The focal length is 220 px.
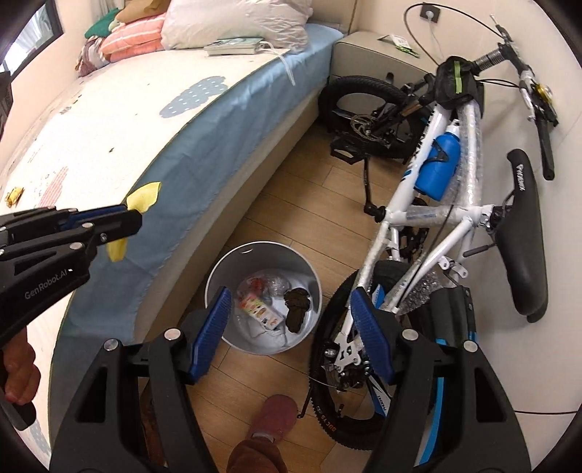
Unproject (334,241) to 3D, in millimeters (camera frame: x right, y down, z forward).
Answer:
(148, 24, 744)

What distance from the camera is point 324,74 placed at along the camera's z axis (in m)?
0.64

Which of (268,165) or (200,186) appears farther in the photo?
(268,165)

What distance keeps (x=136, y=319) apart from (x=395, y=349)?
1.436ft

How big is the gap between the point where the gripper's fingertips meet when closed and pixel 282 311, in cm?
53.4

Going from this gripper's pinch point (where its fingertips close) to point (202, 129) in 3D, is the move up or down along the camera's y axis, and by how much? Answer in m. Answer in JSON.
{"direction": "up", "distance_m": 0.208}

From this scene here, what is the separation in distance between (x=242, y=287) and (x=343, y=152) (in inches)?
18.39

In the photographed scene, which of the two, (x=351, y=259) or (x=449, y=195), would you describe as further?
(x=351, y=259)

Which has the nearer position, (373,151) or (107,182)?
(107,182)

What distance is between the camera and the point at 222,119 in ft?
1.13

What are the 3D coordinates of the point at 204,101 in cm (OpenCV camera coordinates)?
(-14.6, -22.5, 31.3)

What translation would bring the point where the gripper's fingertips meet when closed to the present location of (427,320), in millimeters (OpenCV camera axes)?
(205, 93, 145)

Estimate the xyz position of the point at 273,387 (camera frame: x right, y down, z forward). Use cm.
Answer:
(-5.0, 45.4, 55.0)

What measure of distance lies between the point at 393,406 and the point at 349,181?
865mm

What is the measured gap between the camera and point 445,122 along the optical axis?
0.37m

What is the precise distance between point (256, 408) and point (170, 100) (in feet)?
2.67

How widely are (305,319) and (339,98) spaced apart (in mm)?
767

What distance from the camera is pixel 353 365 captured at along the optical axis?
334 mm

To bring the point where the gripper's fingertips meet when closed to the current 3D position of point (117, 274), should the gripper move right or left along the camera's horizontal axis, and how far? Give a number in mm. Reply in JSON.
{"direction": "left", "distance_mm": 259}

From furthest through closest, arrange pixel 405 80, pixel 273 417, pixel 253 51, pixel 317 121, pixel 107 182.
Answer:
pixel 317 121
pixel 405 80
pixel 273 417
pixel 253 51
pixel 107 182

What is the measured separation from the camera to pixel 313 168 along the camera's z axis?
870mm

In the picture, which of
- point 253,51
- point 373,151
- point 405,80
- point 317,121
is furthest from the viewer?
point 317,121

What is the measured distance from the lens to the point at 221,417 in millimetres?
498

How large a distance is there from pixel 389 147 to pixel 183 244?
0.79m

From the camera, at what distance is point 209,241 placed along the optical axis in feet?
1.66

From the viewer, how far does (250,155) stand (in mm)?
495

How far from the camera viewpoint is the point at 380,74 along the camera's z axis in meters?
0.58
